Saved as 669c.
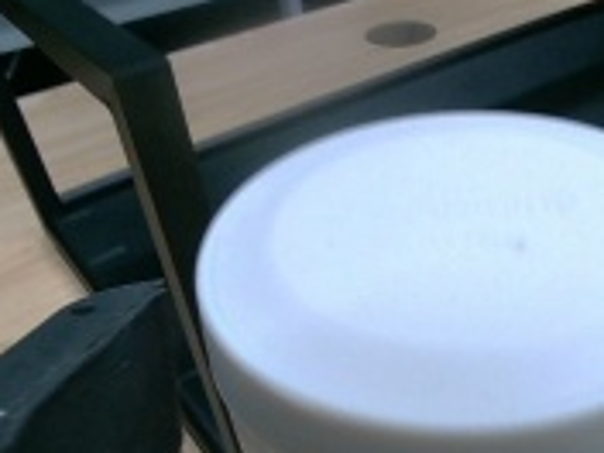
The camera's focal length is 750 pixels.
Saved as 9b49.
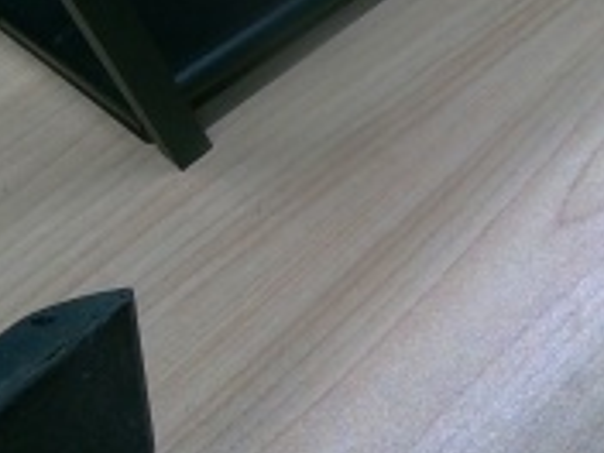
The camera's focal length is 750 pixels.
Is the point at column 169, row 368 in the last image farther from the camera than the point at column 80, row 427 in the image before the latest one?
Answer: Yes.
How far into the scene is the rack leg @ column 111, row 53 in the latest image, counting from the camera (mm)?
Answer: 166
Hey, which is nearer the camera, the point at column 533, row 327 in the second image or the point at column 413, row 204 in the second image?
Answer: point at column 533, row 327 in the second image
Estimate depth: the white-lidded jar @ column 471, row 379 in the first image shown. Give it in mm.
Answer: 60
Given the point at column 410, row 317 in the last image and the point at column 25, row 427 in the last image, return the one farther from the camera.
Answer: point at column 410, row 317 in the last image
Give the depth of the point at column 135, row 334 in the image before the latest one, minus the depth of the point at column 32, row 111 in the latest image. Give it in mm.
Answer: -140
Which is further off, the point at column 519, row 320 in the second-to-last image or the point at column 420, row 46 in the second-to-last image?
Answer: point at column 420, row 46 in the second-to-last image
